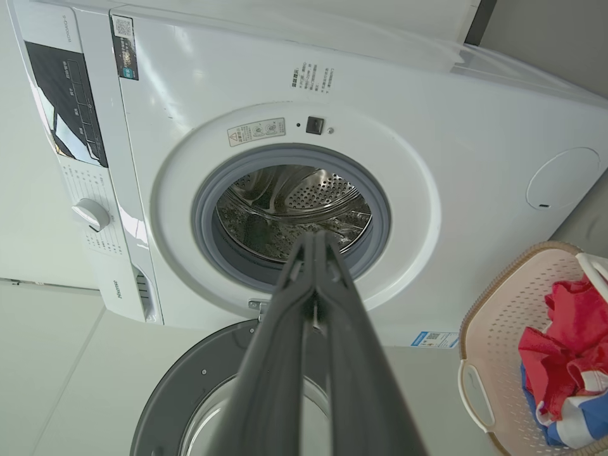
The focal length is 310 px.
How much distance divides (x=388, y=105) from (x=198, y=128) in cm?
24.6

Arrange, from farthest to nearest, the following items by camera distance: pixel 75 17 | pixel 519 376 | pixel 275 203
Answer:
pixel 275 203 → pixel 519 376 → pixel 75 17

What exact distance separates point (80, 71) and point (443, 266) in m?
0.626

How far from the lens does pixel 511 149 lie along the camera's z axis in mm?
432

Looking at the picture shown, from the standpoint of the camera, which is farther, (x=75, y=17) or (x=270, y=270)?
(x=270, y=270)

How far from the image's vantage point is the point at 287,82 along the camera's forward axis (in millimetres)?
370

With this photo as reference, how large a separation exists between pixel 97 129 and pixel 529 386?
78.4 centimetres

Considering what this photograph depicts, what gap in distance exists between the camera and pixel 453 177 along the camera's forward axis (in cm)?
45.8

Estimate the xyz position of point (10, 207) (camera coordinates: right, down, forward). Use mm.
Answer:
(-1177, -83, 1231)

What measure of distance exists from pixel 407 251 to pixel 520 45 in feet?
1.907

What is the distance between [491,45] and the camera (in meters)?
0.805

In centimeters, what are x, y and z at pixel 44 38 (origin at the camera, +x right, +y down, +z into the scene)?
(-30.1, -21.9, 35.0)

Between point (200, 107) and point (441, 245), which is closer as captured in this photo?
point (200, 107)

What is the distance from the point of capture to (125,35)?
338mm

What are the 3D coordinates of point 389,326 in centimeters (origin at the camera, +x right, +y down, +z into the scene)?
(19.4, 22.5, 71.2)

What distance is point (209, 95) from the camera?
14.95 inches

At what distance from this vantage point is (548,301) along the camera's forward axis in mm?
473

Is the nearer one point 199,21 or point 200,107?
point 199,21

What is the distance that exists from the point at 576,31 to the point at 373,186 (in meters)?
0.520

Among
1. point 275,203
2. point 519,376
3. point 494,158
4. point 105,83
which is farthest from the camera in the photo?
point 275,203

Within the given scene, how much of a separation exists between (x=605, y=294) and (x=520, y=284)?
188mm

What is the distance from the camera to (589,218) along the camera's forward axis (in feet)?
1.661

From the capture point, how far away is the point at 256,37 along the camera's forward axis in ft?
1.114
